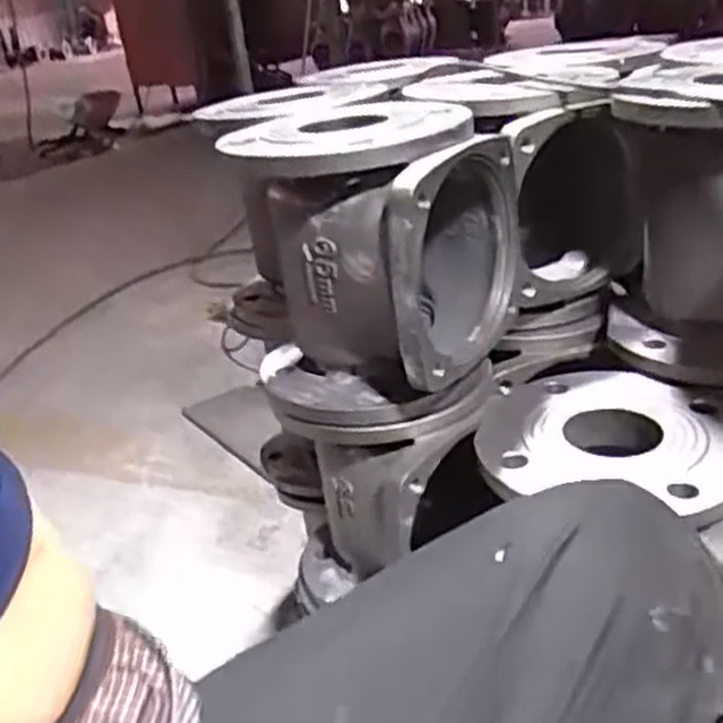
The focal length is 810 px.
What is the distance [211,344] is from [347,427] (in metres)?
1.15

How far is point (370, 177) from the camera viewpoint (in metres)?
0.51

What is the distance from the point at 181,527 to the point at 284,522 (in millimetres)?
151

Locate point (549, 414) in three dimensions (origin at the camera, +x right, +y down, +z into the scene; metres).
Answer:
(0.132, 0.037, 0.569)

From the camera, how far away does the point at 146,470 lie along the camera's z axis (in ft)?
4.34

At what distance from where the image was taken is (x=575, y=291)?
0.68 m

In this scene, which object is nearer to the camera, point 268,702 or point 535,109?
point 268,702

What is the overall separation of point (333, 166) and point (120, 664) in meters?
0.33

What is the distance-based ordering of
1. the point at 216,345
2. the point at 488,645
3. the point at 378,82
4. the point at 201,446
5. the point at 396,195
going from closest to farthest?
1. the point at 488,645
2. the point at 396,195
3. the point at 378,82
4. the point at 201,446
5. the point at 216,345

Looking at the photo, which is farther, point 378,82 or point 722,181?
point 378,82

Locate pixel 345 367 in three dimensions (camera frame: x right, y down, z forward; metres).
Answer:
(-0.012, 0.004, 0.606)

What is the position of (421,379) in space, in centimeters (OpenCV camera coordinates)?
(3.9, 1.2, 53.1)

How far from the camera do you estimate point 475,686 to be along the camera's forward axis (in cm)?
31.6

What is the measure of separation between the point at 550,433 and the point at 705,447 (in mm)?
98

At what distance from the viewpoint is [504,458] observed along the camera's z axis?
0.53m

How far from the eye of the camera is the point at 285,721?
1.084 feet

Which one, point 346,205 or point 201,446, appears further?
point 201,446

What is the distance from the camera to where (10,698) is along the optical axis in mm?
227

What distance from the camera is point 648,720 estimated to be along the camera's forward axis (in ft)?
1.05

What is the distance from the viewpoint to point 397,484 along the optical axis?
55.3 centimetres

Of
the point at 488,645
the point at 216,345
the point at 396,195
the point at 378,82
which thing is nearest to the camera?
the point at 488,645

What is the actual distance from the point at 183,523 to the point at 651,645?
36.76 inches

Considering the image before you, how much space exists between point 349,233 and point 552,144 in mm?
224
